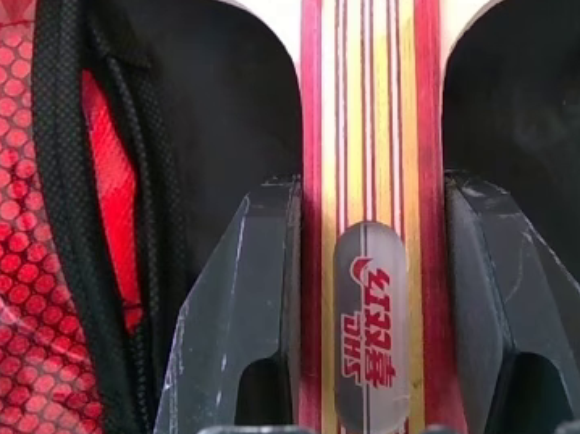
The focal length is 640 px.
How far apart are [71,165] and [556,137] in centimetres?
10.9

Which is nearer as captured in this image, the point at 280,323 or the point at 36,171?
the point at 280,323

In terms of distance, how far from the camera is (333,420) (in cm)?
11.0

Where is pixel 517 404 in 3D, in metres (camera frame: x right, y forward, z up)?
(0.030, 0.084, -0.024)

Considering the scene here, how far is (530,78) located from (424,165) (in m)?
0.045

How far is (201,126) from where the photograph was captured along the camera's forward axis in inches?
5.89

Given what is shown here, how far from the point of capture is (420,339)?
0.111 meters

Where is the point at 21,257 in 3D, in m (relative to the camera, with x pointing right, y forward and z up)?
(-0.062, 0.151, -0.009)

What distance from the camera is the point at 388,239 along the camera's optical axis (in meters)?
0.111

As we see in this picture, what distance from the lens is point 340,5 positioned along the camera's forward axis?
117mm

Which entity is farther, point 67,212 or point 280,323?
point 67,212

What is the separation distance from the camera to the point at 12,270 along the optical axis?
0.496 feet

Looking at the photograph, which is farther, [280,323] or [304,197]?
[304,197]

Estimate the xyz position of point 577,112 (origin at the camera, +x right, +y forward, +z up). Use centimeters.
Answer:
(6.5, 13.8, 2.4)

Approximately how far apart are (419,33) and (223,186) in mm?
58

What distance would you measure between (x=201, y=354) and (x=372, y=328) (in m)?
0.042

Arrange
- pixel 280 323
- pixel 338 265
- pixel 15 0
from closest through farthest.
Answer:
pixel 280 323, pixel 338 265, pixel 15 0

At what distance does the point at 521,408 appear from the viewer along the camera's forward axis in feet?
0.274

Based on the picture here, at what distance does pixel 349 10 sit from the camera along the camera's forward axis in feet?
0.382

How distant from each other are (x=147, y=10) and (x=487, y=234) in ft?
0.337

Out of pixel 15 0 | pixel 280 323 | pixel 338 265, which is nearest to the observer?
pixel 280 323

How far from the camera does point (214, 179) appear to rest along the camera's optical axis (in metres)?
0.148
